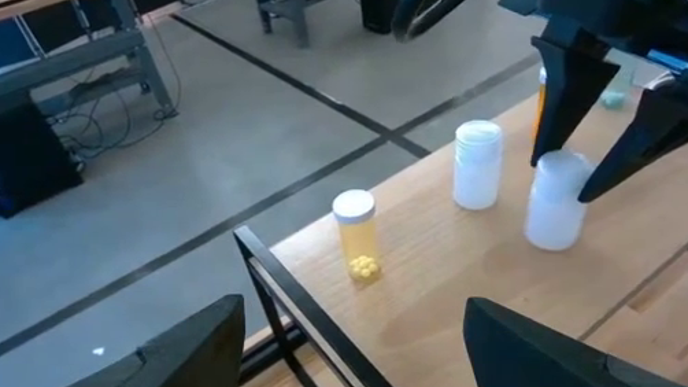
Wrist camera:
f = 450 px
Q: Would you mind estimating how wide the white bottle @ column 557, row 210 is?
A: 36 mm
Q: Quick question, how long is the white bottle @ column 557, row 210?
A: 68 mm
